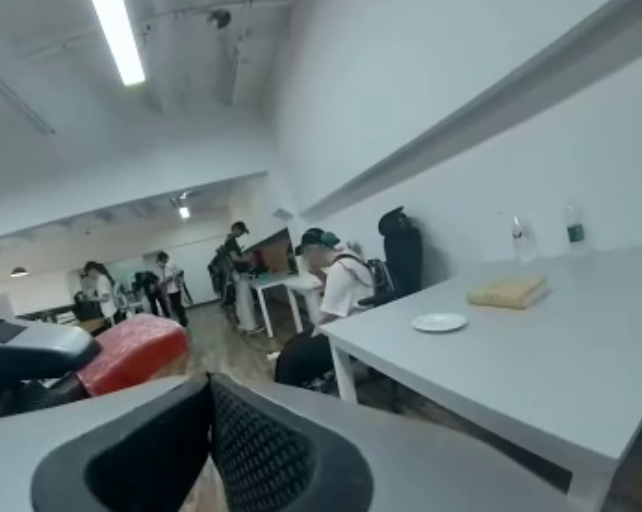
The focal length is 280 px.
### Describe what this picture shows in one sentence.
A tilted view of a white-walled room with several people standing or sitting around pale tables, with a black gripper in the foreground.

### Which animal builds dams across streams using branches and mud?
Beavers build dams from branches and mud.

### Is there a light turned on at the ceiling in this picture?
Yes, a bright light is shining on the ceiling.

### Estimate the distance from the camera to the point at (136, 351). Reply in plain English.
I'd estimate 0.11 metres.

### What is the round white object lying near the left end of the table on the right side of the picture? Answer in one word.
Plate

